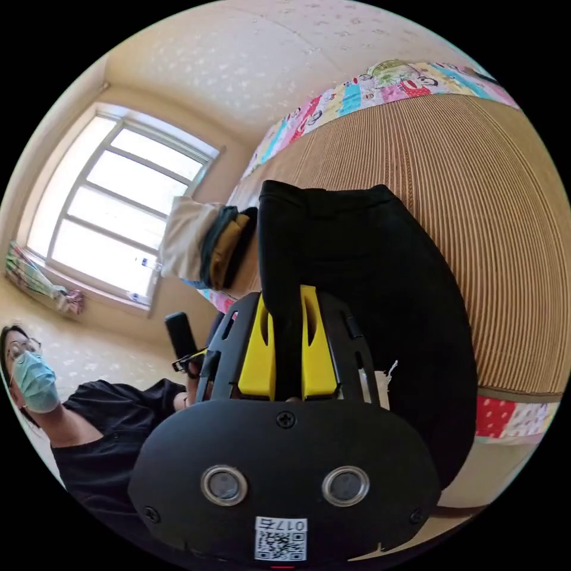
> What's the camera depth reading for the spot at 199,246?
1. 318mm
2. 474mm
2. 474mm
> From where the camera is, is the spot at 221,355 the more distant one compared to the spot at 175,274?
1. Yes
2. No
2. No
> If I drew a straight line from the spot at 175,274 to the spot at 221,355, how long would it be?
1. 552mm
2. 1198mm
1. 552mm
